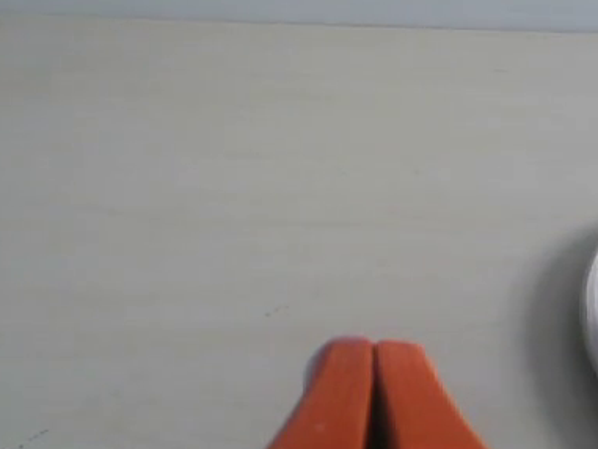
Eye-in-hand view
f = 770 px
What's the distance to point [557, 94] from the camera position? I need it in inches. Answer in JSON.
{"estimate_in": 22.1}
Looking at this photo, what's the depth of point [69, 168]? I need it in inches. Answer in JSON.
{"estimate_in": 18.9}
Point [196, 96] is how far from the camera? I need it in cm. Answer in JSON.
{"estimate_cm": 55.3}
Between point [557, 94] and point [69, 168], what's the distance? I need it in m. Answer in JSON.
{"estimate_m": 0.346}
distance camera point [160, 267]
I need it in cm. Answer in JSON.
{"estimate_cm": 40.7}
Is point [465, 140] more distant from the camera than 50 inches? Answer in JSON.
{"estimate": false}
